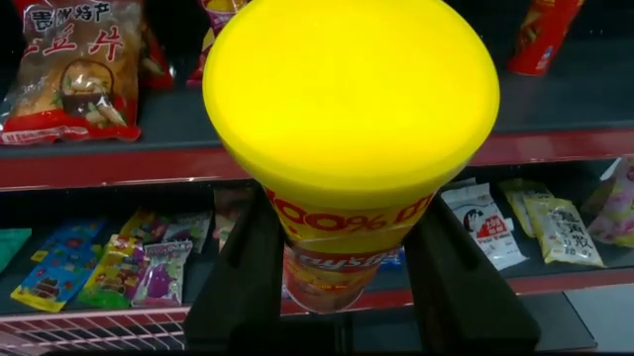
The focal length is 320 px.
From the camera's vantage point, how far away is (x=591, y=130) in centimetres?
41.8

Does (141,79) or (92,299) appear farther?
(92,299)

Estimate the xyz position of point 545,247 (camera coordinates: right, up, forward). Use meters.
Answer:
(0.545, -0.147, 0.763)

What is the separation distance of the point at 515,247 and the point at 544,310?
0.553m

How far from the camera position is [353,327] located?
103.7 centimetres

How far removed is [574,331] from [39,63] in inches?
60.46

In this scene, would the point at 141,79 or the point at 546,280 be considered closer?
the point at 141,79

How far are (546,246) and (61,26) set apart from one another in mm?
1024

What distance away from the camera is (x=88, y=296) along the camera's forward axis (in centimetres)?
69.4

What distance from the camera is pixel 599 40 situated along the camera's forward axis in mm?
649

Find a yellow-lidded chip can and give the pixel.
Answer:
(352, 89)

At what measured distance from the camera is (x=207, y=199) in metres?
0.883

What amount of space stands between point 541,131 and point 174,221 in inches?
31.70

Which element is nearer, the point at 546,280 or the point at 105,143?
the point at 105,143

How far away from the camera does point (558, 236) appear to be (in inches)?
30.50

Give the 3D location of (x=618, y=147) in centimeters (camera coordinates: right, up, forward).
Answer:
(40.4, 5.3, 42.8)

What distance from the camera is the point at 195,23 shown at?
0.576m

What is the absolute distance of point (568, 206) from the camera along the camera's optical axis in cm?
83.6
